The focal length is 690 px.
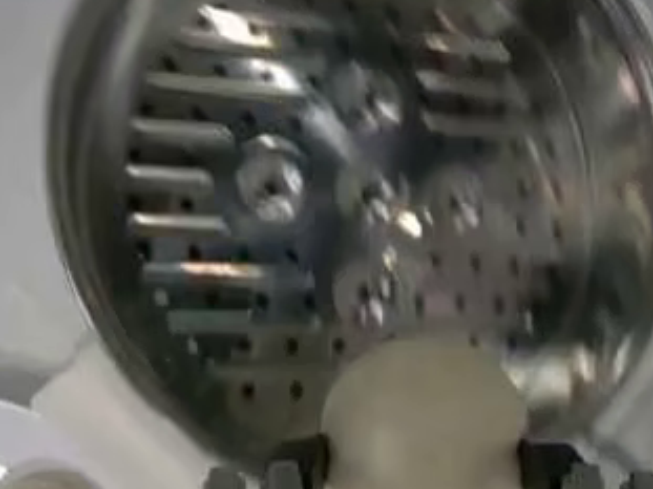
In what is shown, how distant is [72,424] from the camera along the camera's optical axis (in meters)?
0.453

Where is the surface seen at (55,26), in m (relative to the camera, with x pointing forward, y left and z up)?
(0.481, 0.177, 0.143)

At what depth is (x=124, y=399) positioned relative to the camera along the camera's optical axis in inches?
18.42

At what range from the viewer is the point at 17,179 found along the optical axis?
1.533 ft

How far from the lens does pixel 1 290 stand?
459 mm

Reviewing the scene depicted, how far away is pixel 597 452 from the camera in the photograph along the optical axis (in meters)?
0.546

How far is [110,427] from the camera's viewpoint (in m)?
0.465

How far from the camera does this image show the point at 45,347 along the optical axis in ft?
1.513

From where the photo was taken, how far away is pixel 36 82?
0.475m

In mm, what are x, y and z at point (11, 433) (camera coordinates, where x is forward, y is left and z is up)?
(436, 194, -118)
